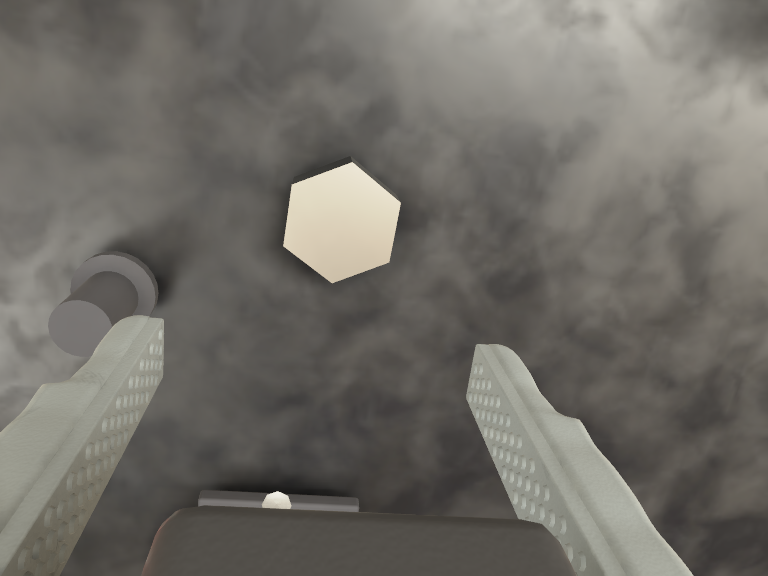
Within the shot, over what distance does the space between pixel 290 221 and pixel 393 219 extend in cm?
4.9

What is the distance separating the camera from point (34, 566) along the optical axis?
8.9 centimetres

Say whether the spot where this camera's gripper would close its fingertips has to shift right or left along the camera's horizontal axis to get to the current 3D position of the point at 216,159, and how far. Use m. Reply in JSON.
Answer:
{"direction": "left", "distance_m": 0.065}

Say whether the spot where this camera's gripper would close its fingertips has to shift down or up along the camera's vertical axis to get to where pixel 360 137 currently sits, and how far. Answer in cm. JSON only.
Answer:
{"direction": "up", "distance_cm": 9.3}

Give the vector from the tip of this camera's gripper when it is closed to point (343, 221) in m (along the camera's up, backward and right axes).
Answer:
(0.051, -0.132, -0.003)

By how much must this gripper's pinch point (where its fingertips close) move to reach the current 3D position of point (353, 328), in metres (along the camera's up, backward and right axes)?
(-0.003, -0.175, 0.000)

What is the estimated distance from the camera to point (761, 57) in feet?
1.029

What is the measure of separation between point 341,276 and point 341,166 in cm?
5.4

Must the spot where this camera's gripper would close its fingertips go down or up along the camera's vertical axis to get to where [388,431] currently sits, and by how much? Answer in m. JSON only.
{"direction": "down", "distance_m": 0.065}

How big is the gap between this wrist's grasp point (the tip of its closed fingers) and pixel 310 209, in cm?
14.2

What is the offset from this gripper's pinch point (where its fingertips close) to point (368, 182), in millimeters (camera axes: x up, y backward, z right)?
(69, -127, 9)

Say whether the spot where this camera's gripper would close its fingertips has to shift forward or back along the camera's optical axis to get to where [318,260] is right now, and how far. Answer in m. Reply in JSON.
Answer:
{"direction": "forward", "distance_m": 0.138}

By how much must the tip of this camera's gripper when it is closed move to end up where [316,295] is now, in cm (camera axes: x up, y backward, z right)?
(1.5, -16.7, -1.9)

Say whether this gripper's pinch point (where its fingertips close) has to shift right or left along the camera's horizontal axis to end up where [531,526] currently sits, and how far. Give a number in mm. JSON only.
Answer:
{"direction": "right", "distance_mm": 28}

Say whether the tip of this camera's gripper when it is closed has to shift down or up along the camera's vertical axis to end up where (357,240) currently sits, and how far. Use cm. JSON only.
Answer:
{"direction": "up", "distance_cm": 4.2}

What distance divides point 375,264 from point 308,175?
0.176 feet

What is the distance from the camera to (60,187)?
30.3 centimetres

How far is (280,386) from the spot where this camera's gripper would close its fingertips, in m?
0.190

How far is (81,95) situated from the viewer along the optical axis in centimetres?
29.1

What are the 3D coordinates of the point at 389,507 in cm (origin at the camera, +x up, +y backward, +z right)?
(-13.4, -38.3, 0.3)
